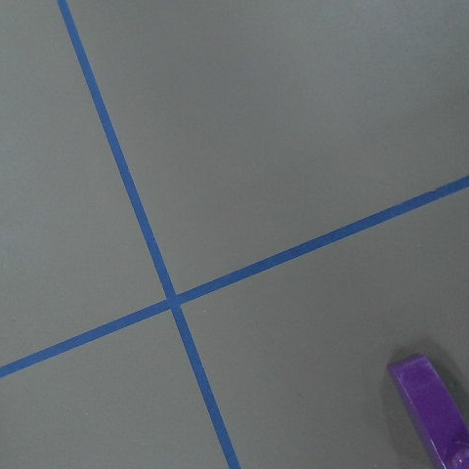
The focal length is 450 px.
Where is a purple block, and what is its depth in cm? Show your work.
Location: (439, 424)
Endpoints: (416, 428), (457, 406)
Size in pixels = sqrt((457 - 416)**2 + (428 - 406)**2) = 47 px
True size ~ 3.7 cm
Depth = focal length * true size / size in pixels = 450 * 3.7 / 47 = 35.4 cm
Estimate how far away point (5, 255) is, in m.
0.472
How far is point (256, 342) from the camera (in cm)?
42.7
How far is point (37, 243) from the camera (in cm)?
46.9
